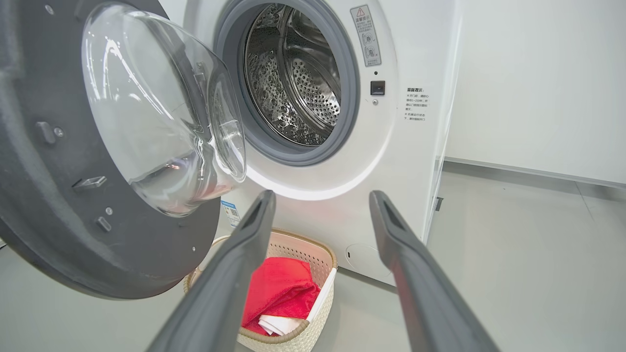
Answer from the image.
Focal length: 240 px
Question: Distance of the porthole at x=351, y=98 relative to point x=500, y=294? Roughly is fine.
Answer: 545 millimetres

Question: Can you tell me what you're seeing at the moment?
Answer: I see a white front-loading appliance with its round door open and a basket of red and white fabric on the floor, with my two gripper fingers in front.

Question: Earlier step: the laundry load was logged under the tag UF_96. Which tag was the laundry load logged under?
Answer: UF_96

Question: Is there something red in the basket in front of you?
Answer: Yes, there is red fabric in the basket.

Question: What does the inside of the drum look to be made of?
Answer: Shiny perforated metal

